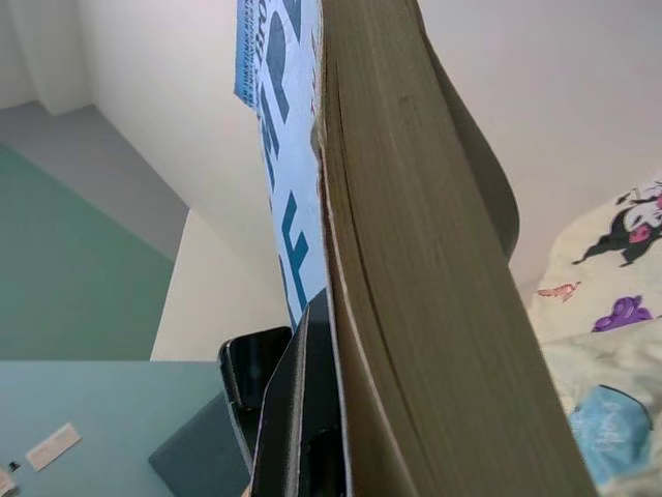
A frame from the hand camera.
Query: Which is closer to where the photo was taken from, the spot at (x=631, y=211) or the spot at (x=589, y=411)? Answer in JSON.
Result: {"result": "spot at (x=589, y=411)"}
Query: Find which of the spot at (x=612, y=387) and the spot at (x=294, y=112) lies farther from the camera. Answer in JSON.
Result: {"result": "spot at (x=612, y=387)"}
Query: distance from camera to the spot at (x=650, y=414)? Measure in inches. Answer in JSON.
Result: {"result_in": 13.9}
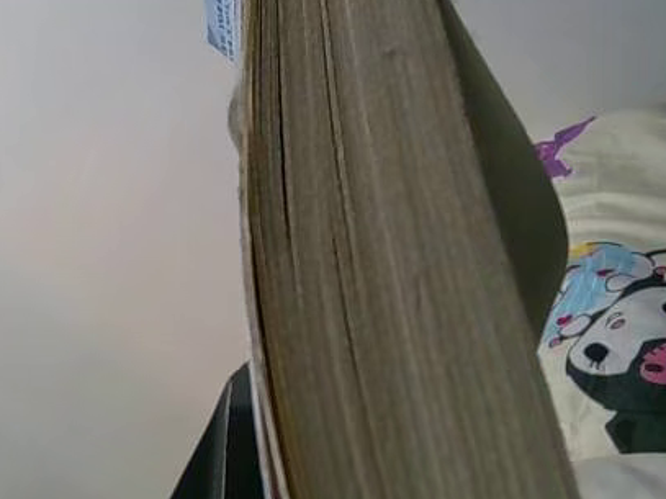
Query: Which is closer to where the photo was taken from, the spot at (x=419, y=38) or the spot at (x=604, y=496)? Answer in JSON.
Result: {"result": "spot at (x=419, y=38)"}
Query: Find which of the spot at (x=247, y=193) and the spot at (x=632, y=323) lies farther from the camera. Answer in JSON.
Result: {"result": "spot at (x=632, y=323)"}
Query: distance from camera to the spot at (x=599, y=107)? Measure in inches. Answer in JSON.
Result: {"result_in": 36.3}
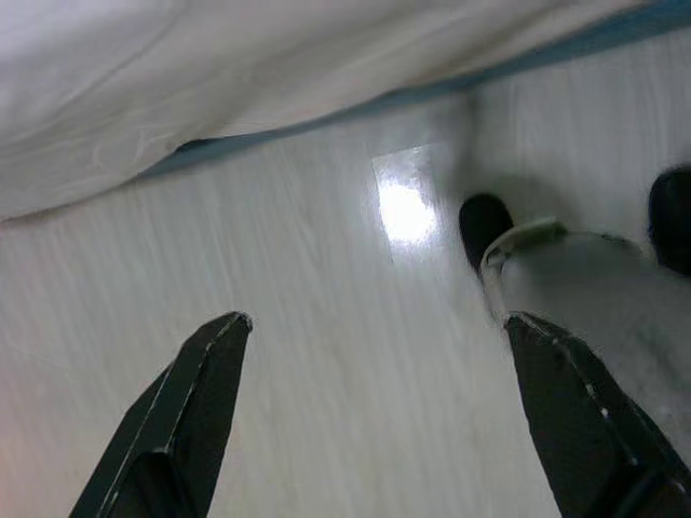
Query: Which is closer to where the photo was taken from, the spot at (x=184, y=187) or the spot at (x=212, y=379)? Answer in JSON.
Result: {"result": "spot at (x=212, y=379)"}
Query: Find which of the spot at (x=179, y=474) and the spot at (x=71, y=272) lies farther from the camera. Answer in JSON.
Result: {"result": "spot at (x=71, y=272)"}
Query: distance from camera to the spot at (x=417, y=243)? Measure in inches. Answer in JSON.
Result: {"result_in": 25.8}
